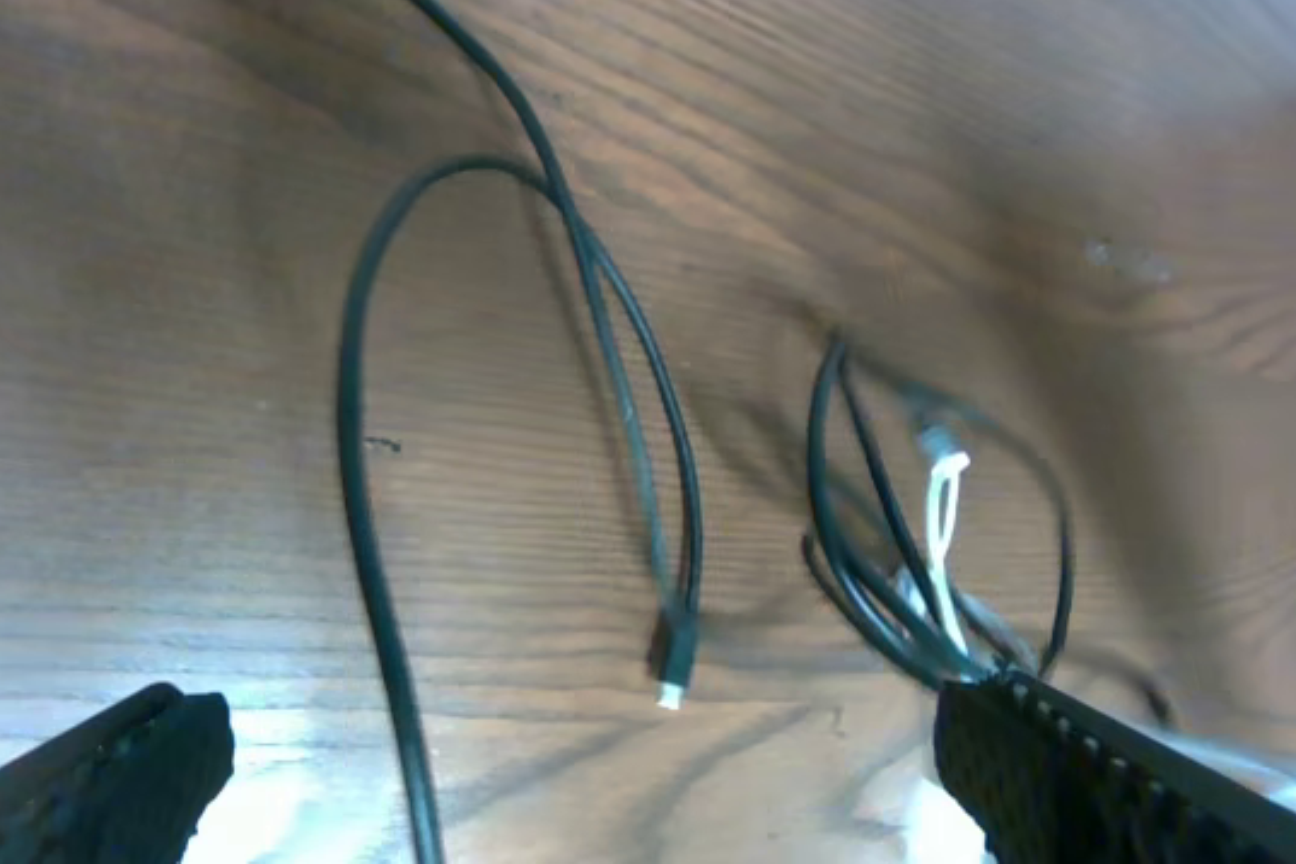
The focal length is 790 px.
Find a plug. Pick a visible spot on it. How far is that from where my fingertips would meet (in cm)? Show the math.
Where the fingertips would meet: pixel (572, 709), depth ≈ 9.5 cm
Plug: pixel (674, 645), depth ≈ 27.9 cm
Forward = object depth - fingertip depth = 27.9 - 9.5 = 18.4 cm
Right of the fingertips ≈ 3.4 cm
Down from the fingertips ≈ 4.2 cm
Distance = √(forward² + right² + down²) = √(18.4² + 3.4² + 4.2²) = 19.2 cm
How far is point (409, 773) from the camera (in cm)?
23.7
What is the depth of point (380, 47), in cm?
23.8
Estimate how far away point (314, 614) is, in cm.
22.5
